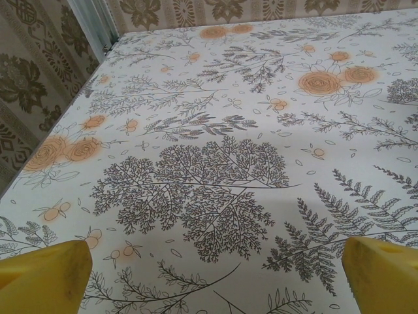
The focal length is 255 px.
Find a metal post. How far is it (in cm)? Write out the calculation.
Location: (97, 27)
Edges: (84, 31), (112, 17)
Size in the image = √((112 - 84)² + (31 - 17)²) = 31 px
True size ≈ 5.3 cm
Depth = focal length · true size / size in the image = 255 · 5.3 / 31 = 43.6 cm
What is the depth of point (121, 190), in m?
0.204
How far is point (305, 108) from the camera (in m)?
0.235
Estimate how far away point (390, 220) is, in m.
0.159
